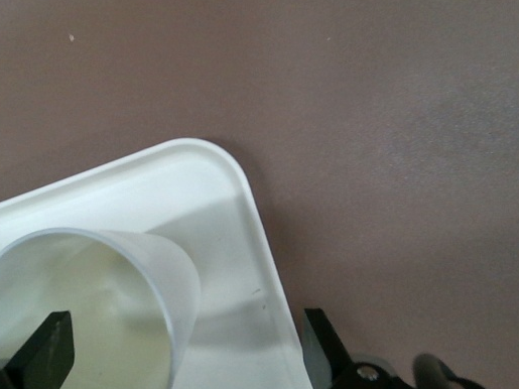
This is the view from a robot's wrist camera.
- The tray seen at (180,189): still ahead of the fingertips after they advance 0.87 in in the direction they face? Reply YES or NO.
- YES
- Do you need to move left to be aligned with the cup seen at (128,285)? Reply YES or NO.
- YES
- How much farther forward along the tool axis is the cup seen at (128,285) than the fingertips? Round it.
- approximately 0.04 m
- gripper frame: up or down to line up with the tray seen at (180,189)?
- up
